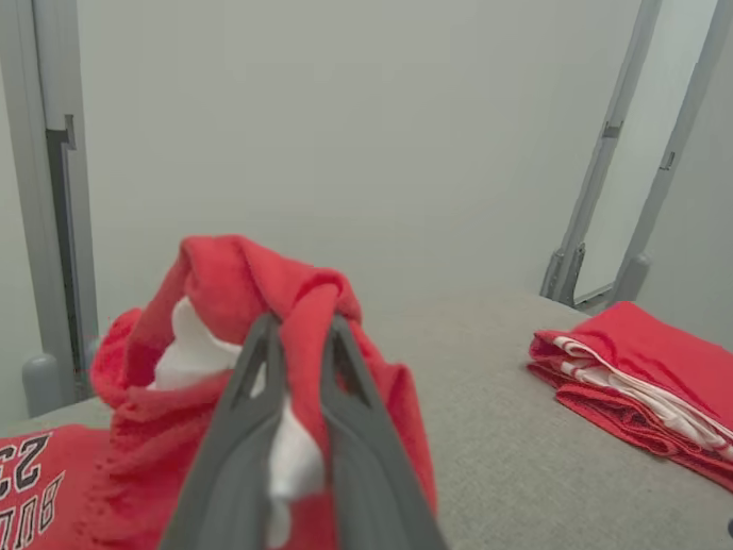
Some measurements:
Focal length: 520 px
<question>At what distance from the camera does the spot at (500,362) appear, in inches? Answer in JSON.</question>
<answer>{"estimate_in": 16.4}</answer>
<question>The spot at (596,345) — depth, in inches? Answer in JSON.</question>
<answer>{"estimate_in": 16.0}</answer>
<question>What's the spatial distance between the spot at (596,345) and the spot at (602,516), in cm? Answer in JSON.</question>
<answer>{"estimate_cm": 15.0}</answer>
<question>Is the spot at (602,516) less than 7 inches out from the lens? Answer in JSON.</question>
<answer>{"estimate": false}</answer>
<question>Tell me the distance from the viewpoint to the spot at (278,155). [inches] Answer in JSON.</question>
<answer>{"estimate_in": 25.7}</answer>
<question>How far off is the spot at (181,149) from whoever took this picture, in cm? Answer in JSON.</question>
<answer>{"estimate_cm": 57.0}</answer>
